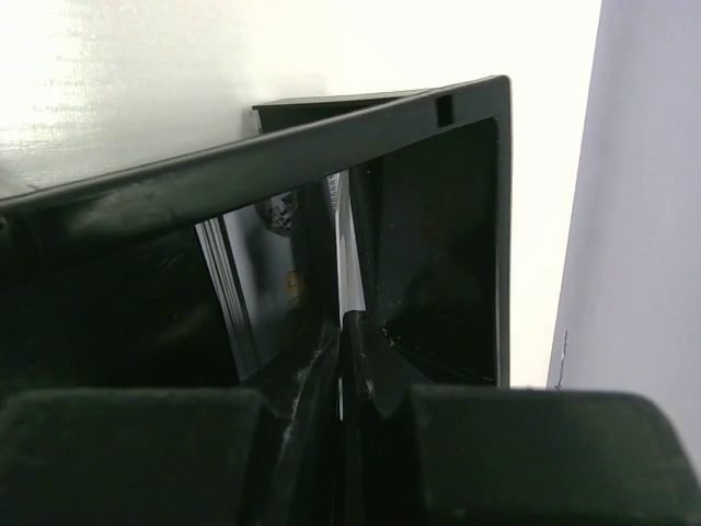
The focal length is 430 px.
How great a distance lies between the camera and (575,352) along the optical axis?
1.485 ft

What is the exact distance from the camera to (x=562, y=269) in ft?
1.347

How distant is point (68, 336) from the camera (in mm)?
124

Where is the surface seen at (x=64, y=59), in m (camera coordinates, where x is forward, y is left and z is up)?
(0.113, 0.077, 0.054)

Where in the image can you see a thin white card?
[341, 236]

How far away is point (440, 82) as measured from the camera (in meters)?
0.224

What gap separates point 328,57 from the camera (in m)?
0.172

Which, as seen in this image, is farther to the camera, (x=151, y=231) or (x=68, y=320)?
(x=68, y=320)

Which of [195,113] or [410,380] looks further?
[195,113]

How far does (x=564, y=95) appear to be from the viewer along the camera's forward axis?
326mm

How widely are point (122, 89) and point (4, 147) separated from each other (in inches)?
1.36

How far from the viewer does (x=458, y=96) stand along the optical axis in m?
0.104

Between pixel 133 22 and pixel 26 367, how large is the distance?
0.103m

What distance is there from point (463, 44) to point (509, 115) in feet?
0.416

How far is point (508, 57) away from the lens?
0.260 metres

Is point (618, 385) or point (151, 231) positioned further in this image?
point (618, 385)

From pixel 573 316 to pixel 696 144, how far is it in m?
0.191

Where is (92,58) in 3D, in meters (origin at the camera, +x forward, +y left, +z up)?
(0.118, 0.072, 0.057)
